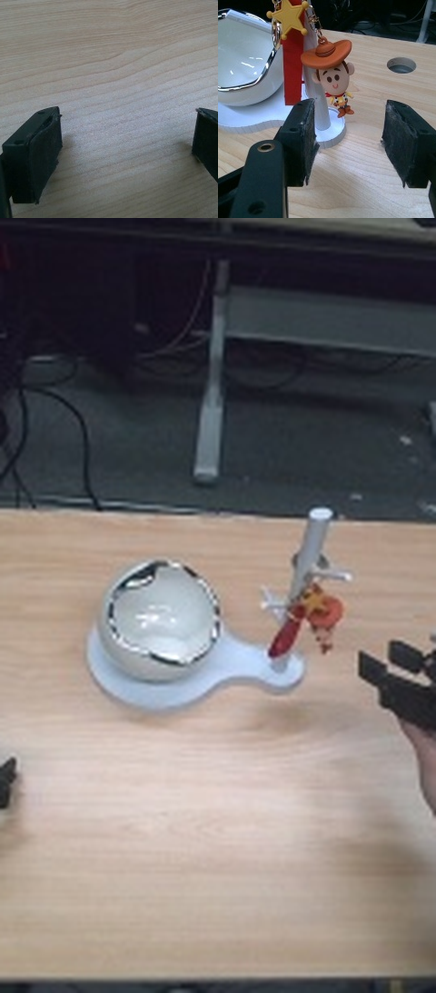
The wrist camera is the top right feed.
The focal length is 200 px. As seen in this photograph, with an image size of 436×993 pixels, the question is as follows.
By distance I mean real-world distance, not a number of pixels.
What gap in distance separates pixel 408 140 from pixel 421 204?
0.152 m

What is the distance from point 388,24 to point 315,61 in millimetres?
1684

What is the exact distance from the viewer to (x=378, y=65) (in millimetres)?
354

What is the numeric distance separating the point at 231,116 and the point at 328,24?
1477 mm

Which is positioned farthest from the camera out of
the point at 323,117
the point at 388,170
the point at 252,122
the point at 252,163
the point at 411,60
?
the point at 411,60

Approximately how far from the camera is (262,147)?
0.072 m

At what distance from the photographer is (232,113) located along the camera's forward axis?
296 mm

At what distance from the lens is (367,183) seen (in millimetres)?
213

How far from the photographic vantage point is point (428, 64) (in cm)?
33.7

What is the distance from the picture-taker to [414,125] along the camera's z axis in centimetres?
7.8

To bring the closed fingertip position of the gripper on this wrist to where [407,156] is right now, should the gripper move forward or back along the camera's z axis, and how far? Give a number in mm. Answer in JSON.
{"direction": "back", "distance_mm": 33}

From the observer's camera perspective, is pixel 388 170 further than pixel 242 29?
No

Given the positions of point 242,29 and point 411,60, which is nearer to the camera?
point 242,29

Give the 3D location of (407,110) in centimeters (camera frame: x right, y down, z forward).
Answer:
(3.8, 0.1, 9.1)

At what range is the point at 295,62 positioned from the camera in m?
0.169

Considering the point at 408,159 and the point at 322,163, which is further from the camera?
the point at 322,163

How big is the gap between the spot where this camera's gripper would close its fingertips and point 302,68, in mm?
81

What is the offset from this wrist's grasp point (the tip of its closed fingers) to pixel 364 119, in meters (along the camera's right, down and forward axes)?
(0.040, 0.008, 0.161)

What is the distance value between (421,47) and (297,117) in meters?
0.369

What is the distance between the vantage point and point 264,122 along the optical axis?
0.277m

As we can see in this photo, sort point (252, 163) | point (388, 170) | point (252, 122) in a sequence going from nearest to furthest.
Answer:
point (252, 163), point (388, 170), point (252, 122)

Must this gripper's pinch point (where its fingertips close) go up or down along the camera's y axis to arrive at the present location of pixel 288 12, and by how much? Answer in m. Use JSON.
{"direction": "up", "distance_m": 0.074}

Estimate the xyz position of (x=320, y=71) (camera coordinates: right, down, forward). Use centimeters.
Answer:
(-0.5, -3.1, 16.2)

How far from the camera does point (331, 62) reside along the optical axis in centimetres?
15.2

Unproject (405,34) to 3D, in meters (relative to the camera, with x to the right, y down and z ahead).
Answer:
(0.668, -0.629, 1.646)

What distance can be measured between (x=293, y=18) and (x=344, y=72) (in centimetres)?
5.6

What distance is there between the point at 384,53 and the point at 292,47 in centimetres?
26.6
